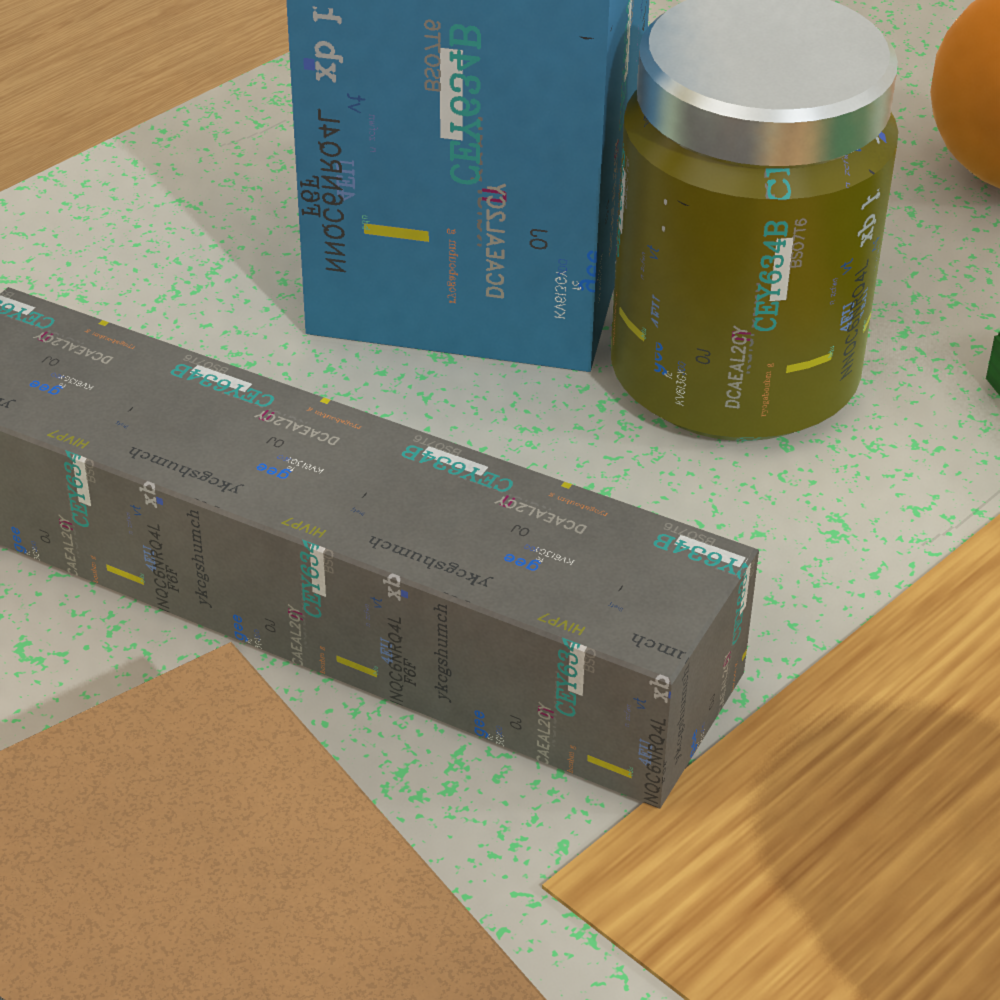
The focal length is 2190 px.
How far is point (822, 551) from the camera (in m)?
0.505
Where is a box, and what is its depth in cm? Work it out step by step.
Position in the image: (370, 549)
Opposite edges: (307, 667), (393, 422)
Size in pixels = √((393 - 307)² + (667 - 422)²) = 260 px
Physical size ≈ 5.6 cm
Depth = focal length × physical size / size in pixels = 2190 × 5.6 / 260 = 47.2 cm
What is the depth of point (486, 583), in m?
0.439
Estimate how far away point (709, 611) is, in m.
0.434
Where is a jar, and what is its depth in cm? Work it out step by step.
Position in the image: (752, 213)
Opposite edges: (619, 211), (884, 226)
Size in pixels = √((884 - 619)² + (226 - 211)²) = 265 px
Physical size ≈ 6.1 cm
Depth = focal length × physical size / size in pixels = 2190 × 6.1 / 265 = 50.4 cm
